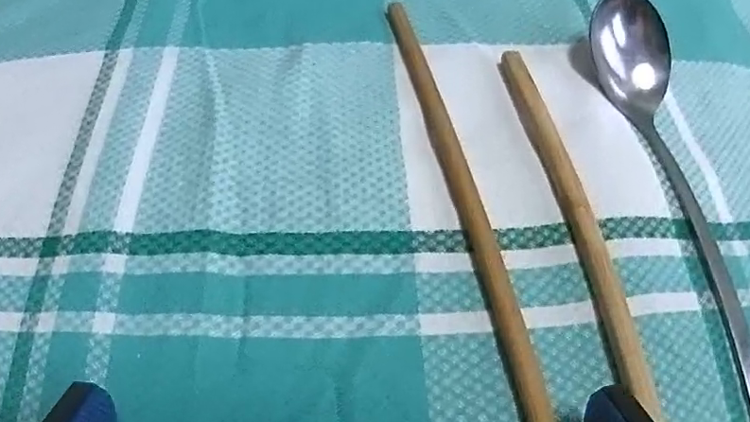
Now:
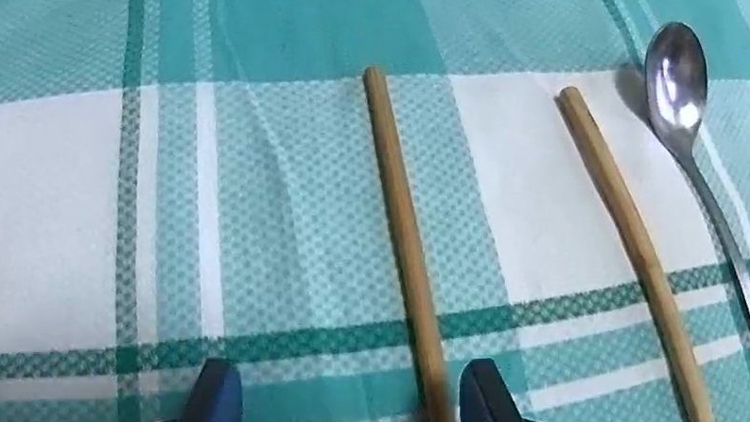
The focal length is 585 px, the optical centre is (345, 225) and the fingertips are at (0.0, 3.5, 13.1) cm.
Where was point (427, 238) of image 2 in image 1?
[336, 168]
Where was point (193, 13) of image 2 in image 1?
[177, 0]
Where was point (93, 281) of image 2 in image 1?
[42, 187]
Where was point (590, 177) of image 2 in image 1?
[523, 128]
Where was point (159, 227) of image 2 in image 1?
[104, 148]
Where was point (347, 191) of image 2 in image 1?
[270, 127]
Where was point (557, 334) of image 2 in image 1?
[461, 264]
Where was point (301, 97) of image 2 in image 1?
[251, 60]
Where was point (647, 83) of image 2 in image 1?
[593, 45]
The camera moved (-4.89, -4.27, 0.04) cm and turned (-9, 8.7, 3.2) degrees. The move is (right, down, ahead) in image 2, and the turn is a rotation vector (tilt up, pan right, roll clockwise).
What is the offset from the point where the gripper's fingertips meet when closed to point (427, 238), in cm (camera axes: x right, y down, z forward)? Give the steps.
Same point in image 1: (336, 168)
Lens distortion: small
Corrected for the turn = (336, 168) rotated by (9, -8.7, -3.2) degrees = (239, 74)
Shift in x = 239 - 427 = -188 px
Pixels from centre = 239 - 345 = -106 px
Depth = (focal length * move right - pixels from centre * move ahead) / shift = (585 * (-4.89) - (-106) * 0.04) / (-188) = (-2860.65 - (-4.24)) / (-188) = -2856.41 / (-188) = 15.2 cm
Right of the camera = (x - centre x) * depth / focal length = (427 - 345) * 15.2 / 585 = 2.1 cm
Down from the camera = (y - centre y) * depth / focal length = (238 - 225) * 15.2 / 585 = 0.3 cm
Offset = (right, down, depth) - fingertips = (2.1, 0.3, 15.2) - (0.0, 3.5, 13.1) = (2.1, -3.2, 2.1) cm
Between the fingers? no
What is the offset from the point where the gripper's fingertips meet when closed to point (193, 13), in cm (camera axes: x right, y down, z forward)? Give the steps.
Same point in image 1: (177, 0)
Lens distortion: significant, but it mostly cancels in the depth
Corrected for the turn = (177, 0) rotated by (9, -8.7, -3.2) degrees = (40, -118)
Shift in x = 40 - 193 = -153 px
Pixels from centre = 40 - 345 = -305 px
Depth = (focal length * move right - pixels from centre * move ahead) / shift = (585 * (-4.89) - (-305) * 0.04) / (-153) = (-2860.65 - (-12.2)) / (-153) = -2848.45 / (-153) = 18.6 cm
Right of the camera: about -5.2 cm
Down from the camera: about -7.2 cm
Offset = (right, down, depth) - fingertips = (-5.2, -7.2, 18.6) - (0.0, 3.5, 13.1) = (-5.2, -10.7, 5.5) cm
Between the fingers? no
